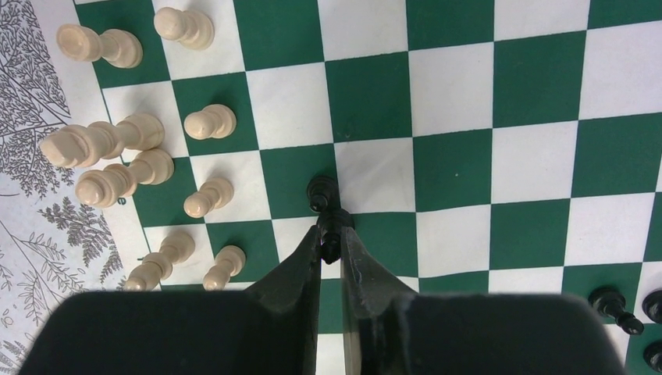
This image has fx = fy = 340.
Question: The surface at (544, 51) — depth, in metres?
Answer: 0.142 m.

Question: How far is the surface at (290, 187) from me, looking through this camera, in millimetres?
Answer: 171 mm.

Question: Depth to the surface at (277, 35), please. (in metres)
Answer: 0.149 m.

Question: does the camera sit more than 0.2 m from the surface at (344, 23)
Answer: No.

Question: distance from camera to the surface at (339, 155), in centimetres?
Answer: 16.4 cm.

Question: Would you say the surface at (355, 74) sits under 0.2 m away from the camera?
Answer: Yes.

